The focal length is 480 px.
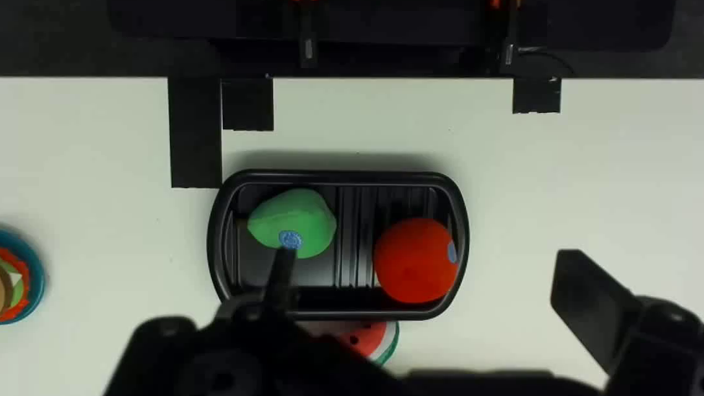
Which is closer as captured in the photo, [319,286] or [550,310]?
[319,286]

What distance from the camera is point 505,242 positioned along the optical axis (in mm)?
518

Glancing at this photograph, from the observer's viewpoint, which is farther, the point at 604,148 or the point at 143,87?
the point at 604,148

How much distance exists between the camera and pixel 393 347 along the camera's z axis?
490 millimetres

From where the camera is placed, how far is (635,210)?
52.9 cm

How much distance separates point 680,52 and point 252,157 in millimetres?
1304

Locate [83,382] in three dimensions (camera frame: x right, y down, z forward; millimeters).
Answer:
(-288, 198, 496)

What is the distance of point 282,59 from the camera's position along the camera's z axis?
1.703ft

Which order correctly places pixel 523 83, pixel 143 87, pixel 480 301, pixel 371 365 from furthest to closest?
pixel 480 301
pixel 523 83
pixel 143 87
pixel 371 365

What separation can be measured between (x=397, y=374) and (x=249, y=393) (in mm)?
452

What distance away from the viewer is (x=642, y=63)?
126.3 centimetres

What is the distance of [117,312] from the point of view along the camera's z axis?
0.487m

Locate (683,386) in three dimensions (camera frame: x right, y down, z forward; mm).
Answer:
(59, 34, 88)

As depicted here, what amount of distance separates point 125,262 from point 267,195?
0.163m

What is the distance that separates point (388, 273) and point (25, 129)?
37.3 centimetres

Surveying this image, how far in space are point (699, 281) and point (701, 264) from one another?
0.021 m

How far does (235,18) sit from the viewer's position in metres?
0.479

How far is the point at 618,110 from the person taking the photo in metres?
0.505

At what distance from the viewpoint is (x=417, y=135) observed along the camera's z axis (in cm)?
48.4

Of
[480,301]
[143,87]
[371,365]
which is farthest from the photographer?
[480,301]

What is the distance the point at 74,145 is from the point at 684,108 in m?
0.621

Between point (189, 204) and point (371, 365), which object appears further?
point (189, 204)

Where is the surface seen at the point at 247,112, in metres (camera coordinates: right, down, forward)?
(-0.103, -0.084, 0.465)
